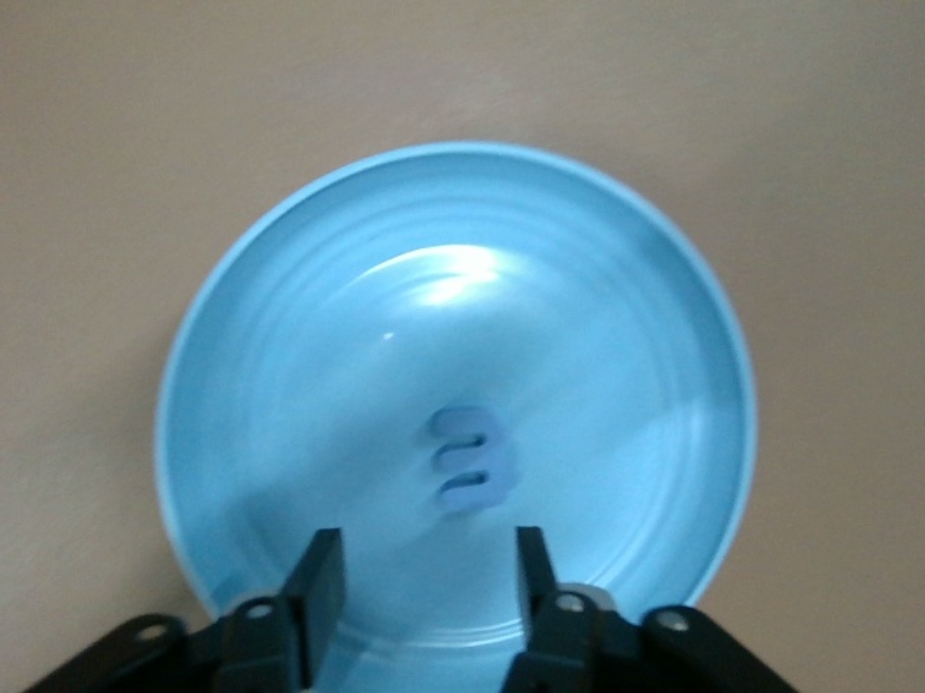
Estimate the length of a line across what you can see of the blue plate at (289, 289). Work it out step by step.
True size ~ 19.4 cm
Edges: (171, 543), (722, 292)
Apparent size = sqrt((722 - 171)**2 + (543 - 292)**2) = 605 px
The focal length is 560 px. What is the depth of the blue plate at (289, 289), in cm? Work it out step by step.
Distance = focal length * true size / apparent size = 560 * 19.4 / 605 = 18.0 cm
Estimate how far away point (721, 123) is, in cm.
20.5
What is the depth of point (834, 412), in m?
0.224
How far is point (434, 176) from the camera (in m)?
0.178
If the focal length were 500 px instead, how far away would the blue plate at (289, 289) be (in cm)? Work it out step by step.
Distance = focal length * true size / apparent size = 500 * 19.4 / 605 = 16.0 cm
